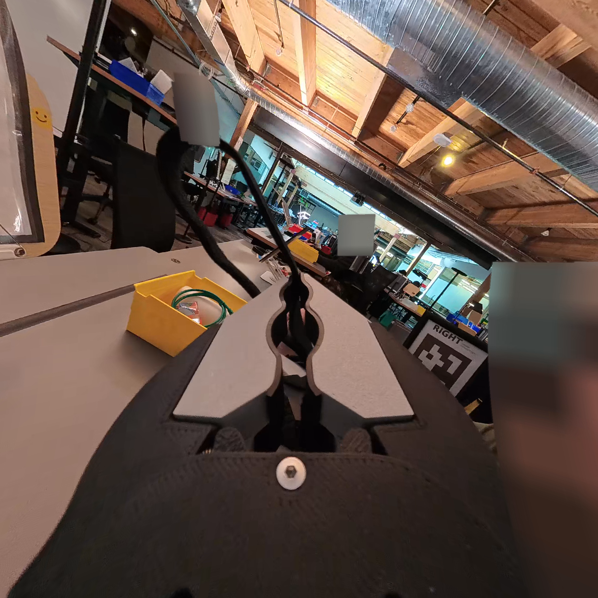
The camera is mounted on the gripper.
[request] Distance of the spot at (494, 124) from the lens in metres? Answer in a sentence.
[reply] In camera coordinates, the spot at (494, 124) has a depth of 3.412m.
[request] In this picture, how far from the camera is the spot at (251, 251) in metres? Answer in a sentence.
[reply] The photo places the spot at (251, 251) at a depth of 1.860m.
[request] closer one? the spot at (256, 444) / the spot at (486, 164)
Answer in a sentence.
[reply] The nearer to the camera, of the spot at (256, 444) and the spot at (486, 164), is the spot at (256, 444).
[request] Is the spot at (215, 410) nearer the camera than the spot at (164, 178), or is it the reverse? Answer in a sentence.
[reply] Depth-wise, of the spot at (215, 410) and the spot at (164, 178), the nearer is the spot at (215, 410).
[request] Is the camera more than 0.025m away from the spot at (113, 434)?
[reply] Yes
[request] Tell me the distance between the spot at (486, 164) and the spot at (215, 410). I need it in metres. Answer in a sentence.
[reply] From the spot at (486, 164) to the spot at (215, 410) it is 5.969m.
